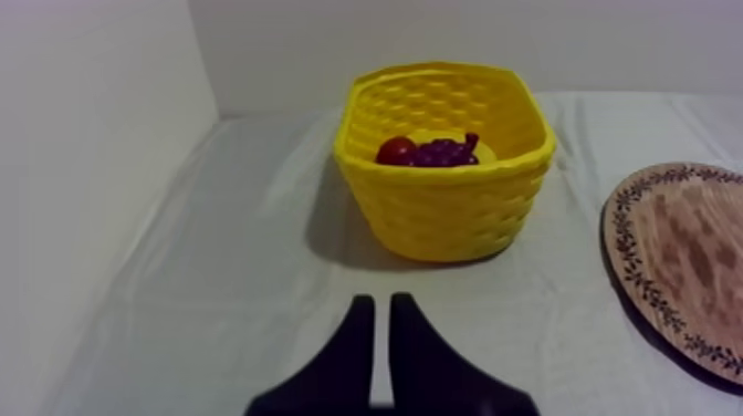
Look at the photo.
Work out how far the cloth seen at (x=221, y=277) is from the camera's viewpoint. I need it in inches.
approx. 16.5 inches
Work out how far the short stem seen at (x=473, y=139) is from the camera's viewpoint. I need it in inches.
approx. 18.3 inches
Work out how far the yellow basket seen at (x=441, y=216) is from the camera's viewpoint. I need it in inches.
approx. 13.5 inches
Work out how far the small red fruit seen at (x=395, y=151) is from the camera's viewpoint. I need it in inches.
approx. 18.6 inches
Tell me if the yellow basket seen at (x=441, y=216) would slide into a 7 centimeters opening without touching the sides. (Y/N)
N
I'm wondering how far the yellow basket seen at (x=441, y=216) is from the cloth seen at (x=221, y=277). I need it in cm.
approx. 23.3 centimeters
